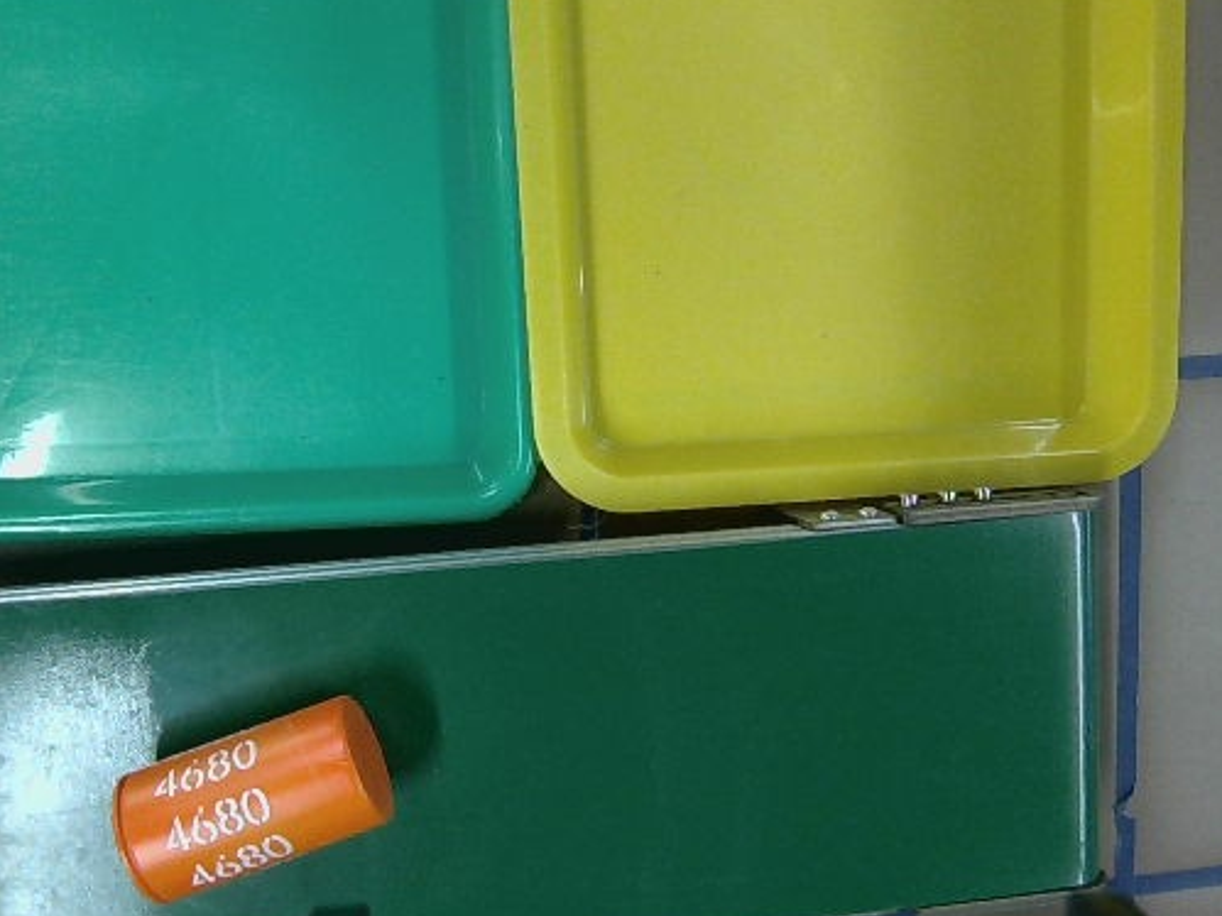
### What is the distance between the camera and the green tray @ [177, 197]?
43.6 cm

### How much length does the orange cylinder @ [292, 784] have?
9.1 cm

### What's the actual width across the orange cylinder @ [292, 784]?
4.5 cm

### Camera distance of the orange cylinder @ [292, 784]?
38.0 cm

